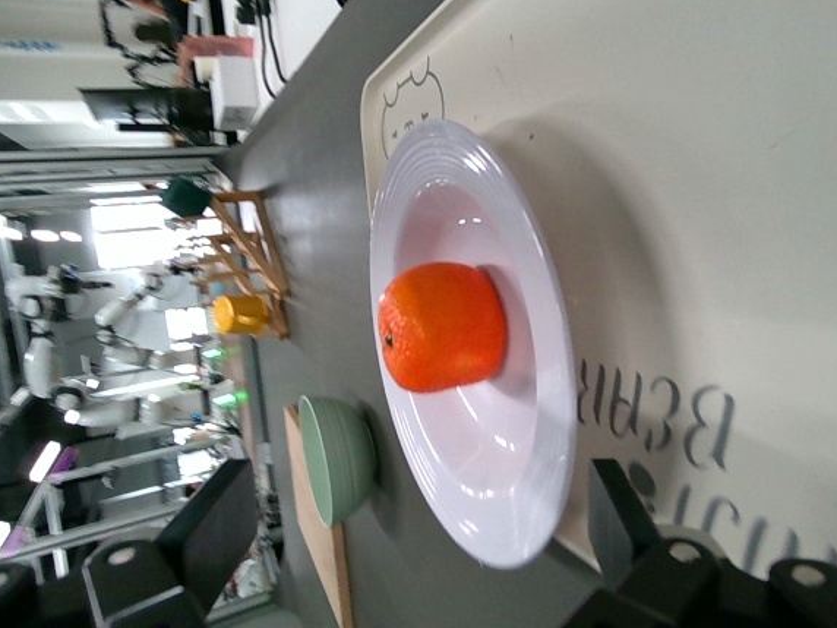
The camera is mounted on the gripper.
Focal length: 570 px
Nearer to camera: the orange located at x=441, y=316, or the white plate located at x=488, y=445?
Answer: orange
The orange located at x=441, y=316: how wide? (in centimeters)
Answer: 6.3
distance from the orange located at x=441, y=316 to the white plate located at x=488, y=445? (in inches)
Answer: 4.0
